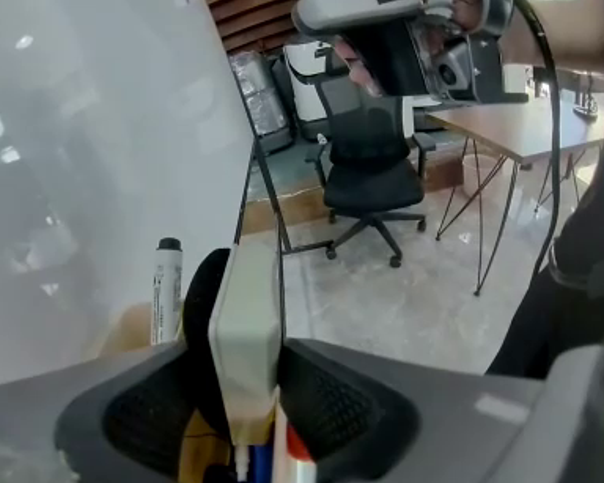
Q: Depth ordering question: point (175, 145) in front of point (368, 238) relative to the camera? Answer yes or no.
A: Yes
Q: Judge whether the eraser at pixel (246, 306) lies more than 0.1 meters away from the camera. Answer yes or no.
A: No
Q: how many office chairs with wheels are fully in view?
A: there's one office chair with wheels.
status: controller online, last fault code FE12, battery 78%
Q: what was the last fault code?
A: FE12
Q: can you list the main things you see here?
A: gripper jaws, whiteboard, eraser, markers, office chair, table
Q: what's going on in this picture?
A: a gripper is holding a pale block-shaped object next to a whiteboard, with an office chair and a table in the background.
